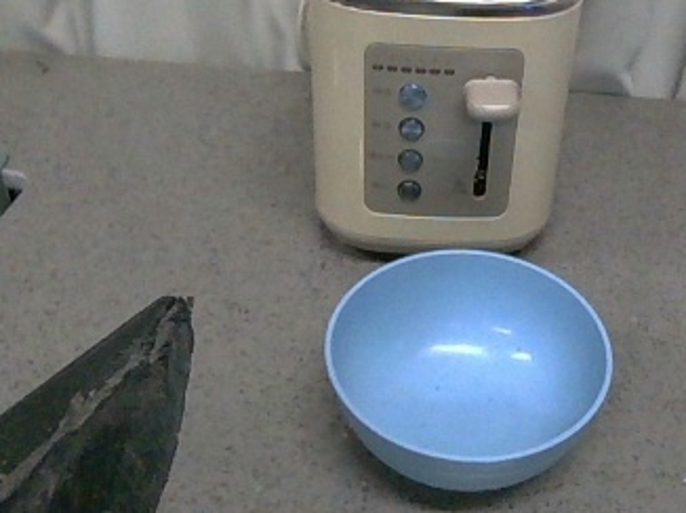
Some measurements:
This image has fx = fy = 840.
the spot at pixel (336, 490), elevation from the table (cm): 0.0
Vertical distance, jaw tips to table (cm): 26.4
